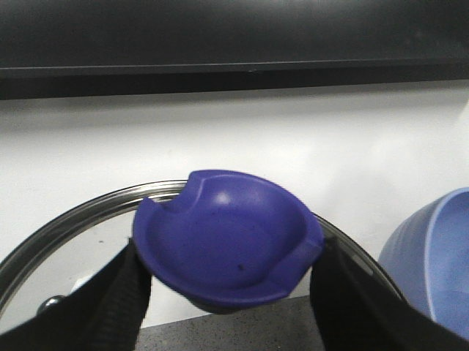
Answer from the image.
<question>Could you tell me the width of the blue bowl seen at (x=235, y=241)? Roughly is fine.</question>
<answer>~0.05 m</answer>
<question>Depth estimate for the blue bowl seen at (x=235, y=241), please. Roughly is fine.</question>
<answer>~0.12 m</answer>
